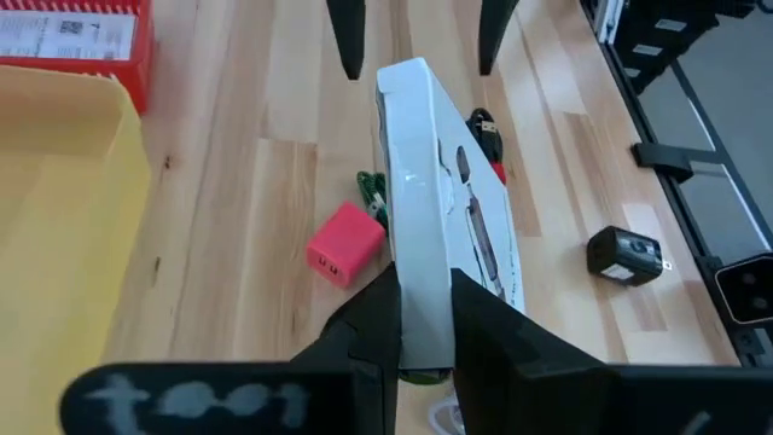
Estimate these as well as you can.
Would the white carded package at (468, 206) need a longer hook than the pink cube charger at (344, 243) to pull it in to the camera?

no

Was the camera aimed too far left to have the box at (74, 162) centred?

no

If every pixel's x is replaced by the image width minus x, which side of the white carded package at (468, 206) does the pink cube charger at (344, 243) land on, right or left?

right

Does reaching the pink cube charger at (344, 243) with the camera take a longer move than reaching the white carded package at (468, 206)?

yes

